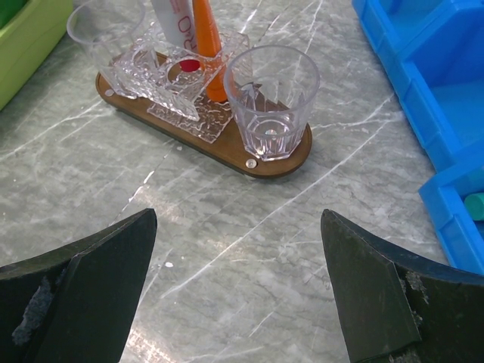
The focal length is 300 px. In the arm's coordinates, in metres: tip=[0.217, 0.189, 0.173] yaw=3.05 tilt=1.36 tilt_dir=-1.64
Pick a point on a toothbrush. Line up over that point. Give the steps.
Toothbrush: at (209, 41)
Spot straight below the gripper: (259, 276)
Offset right in the image: about -0.037 m
Offset up in the image: about 0.192 m
Image right, in the arm's axes = (cos(yaw), sin(yaw)) = (cos(3.05), sin(3.05)) = (-0.996, 0.091)
Image up, in the arm's axes = (-sin(yaw), cos(yaw)) = (-0.091, -0.996)
Move = offset right * image right + offset up * image up = -0.037 * (-0.996, 0.091) + 0.192 * (-0.091, -0.996) = (0.019, -0.195) m
Goal = tip + move = (0.217, 0.189) + (0.019, -0.195) = (0.236, -0.006) m
Distance to move = sqrt(0.019^2 + (-0.195)^2) = 0.196 m
Lined up before moving (within 0.02 m)? 0.196 >= 0.02, so no
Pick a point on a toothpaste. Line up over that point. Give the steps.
Toothpaste: at (174, 13)
Spot straight below the gripper: (259, 276)
Offset right in the image: about -0.068 m
Offset up in the image: about 0.212 m
Image right, in the arm's axes = (cos(yaw), sin(yaw)) = (cos(3.05), sin(3.05)) = (-0.996, 0.091)
Image up, in the arm's axes = (-sin(yaw), cos(yaw)) = (-0.091, -0.996)
Move = offset right * image right + offset up * image up = -0.068 * (-0.996, 0.091) + 0.212 * (-0.091, -0.996) = (0.048, -0.217) m
Goal = tip + move = (0.217, 0.189) + (0.048, -0.217) = (0.265, -0.028) m
Distance to move = sqrt(0.048^2 + (-0.217)^2) = 0.222 m
Lined up before moving (within 0.02 m)? 0.222 >= 0.02, so no
